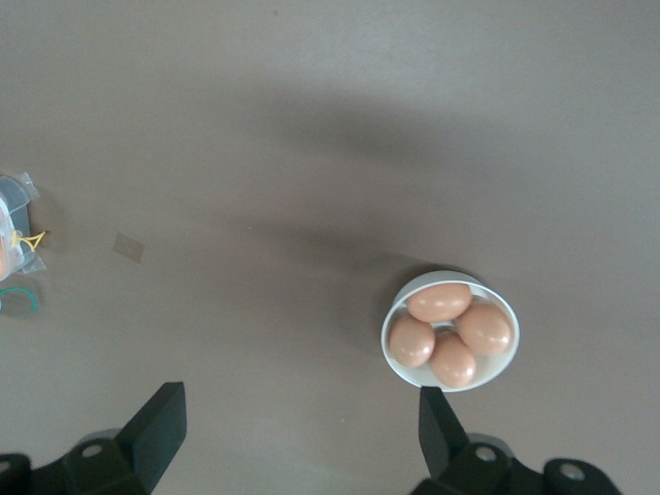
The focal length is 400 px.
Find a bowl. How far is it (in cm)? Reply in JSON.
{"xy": [489, 365], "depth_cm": 37.1}
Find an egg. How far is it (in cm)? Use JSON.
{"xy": [410, 335], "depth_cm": 36.0}
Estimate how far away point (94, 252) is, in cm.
40.6
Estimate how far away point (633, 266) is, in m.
0.360
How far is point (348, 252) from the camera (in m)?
0.379
